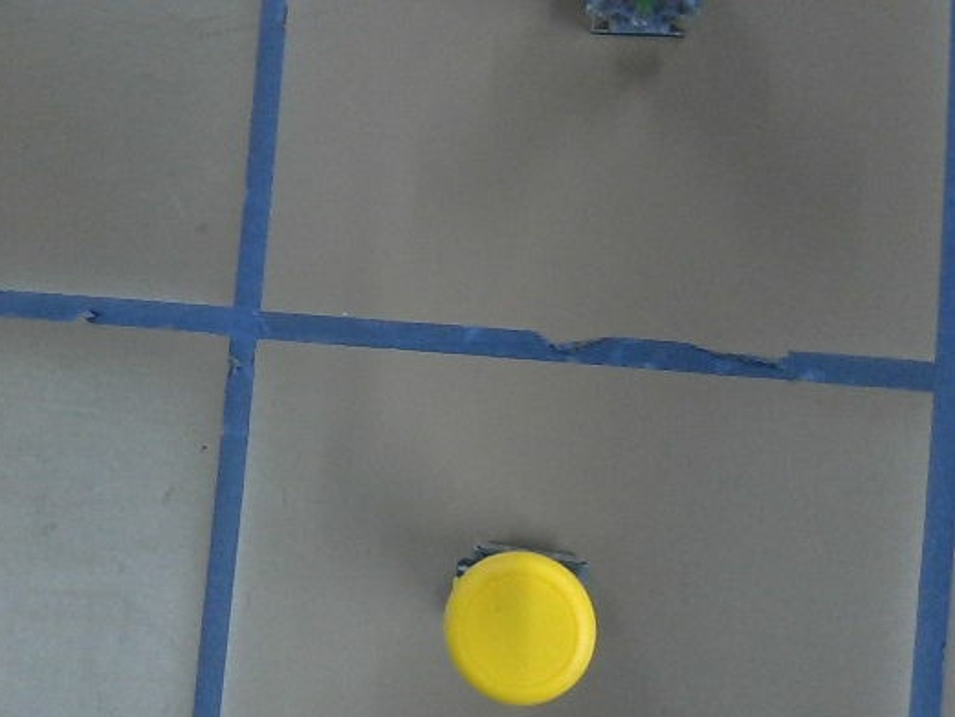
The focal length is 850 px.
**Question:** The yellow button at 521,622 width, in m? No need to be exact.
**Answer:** roughly 0.04 metres

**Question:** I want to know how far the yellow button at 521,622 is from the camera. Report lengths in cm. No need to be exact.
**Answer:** Its depth is about 25 centimetres.

